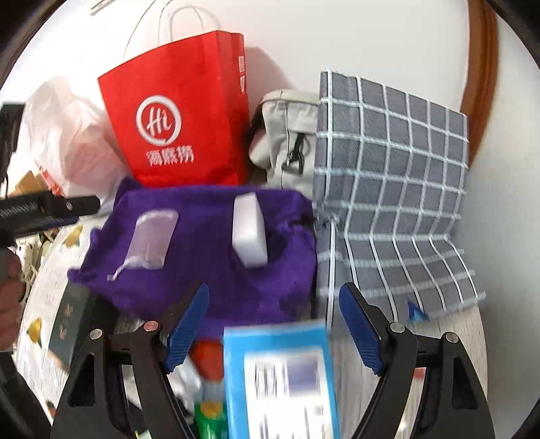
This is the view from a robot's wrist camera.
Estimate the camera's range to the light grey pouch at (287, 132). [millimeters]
about 279 millimeters
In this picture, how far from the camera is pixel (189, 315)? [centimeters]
about 7.9 centimeters
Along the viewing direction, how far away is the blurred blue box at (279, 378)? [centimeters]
about 13.1 centimeters
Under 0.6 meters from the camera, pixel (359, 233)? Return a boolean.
true
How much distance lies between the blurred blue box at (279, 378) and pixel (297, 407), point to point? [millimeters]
about 29 millimeters
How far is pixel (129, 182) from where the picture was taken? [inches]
about 13.3 inches
